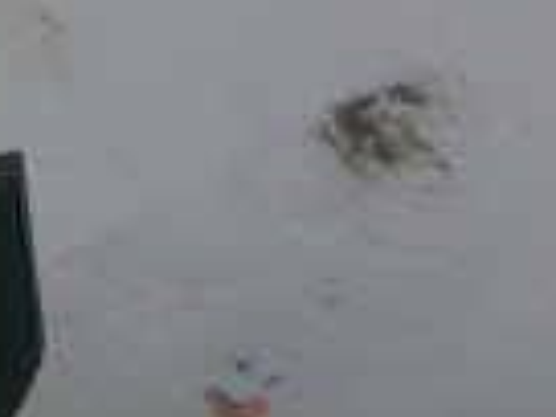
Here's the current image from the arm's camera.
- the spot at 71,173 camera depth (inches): 5.9
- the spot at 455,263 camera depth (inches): 5.6
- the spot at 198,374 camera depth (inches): 5.2
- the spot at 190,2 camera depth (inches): 6.6
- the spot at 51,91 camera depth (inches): 6.2
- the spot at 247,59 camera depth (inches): 6.4
